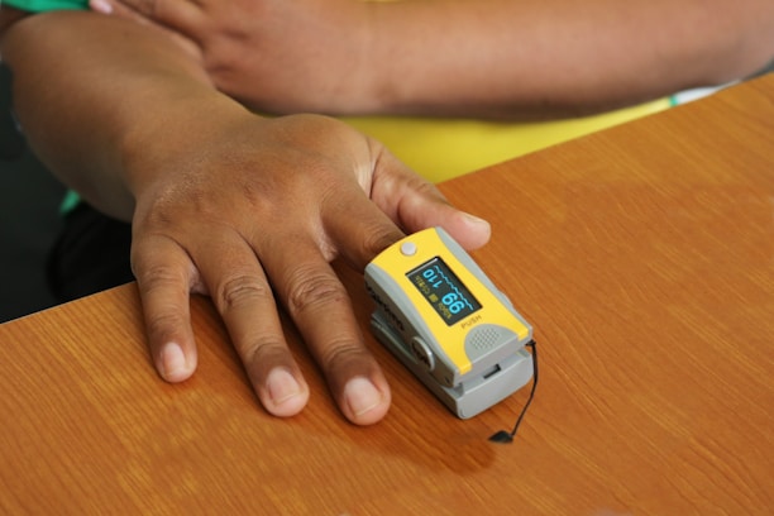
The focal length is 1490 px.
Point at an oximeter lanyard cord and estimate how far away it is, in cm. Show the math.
Location: (512, 433)
Edge pixels: (505, 442), (536, 347)
Apparent span = √((536 - 505)² + (442 - 347)²) = 100 px
True span ≈ 2.9 cm
Distance = focal length · true span / apparent span = 1490 · 2.9 / 100 = 43.2 cm
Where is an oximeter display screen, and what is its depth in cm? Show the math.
Location: (443, 291)
Edge pixels: (419, 266), (467, 315)
Apparent span = √((467 - 419)² + (315 - 266)²) = 69 px
True span ≈ 2.1 cm
Distance = focal length · true span / apparent span = 1490 · 2.1 / 69 = 45.3 cm
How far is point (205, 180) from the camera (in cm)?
48.8
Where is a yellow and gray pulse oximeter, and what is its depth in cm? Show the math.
Location: (449, 321)
Edge pixels: (388, 248), (505, 397)
Apparent span = √((505 - 388)² + (397 - 248)²) = 189 px
True span ≈ 5.6 cm
Distance = focal length · true span / apparent span = 1490 · 5.6 / 189 = 44.1 cm
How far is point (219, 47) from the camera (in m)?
0.617
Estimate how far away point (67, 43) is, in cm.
59.1
